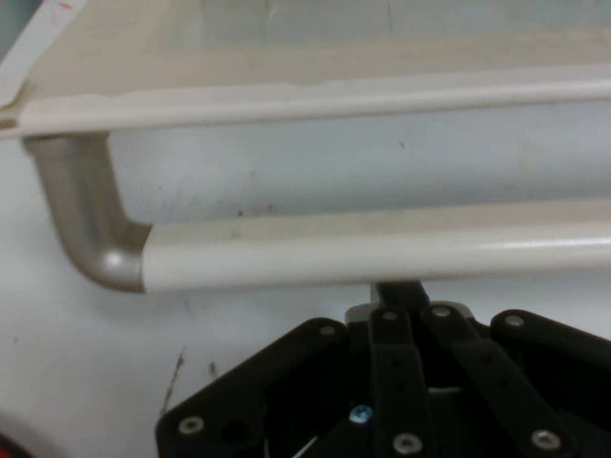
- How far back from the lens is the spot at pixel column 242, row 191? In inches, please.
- 11.3 inches or so.
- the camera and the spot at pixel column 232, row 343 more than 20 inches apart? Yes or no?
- no
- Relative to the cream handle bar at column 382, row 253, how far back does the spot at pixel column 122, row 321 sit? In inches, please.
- 4.6 inches behind.
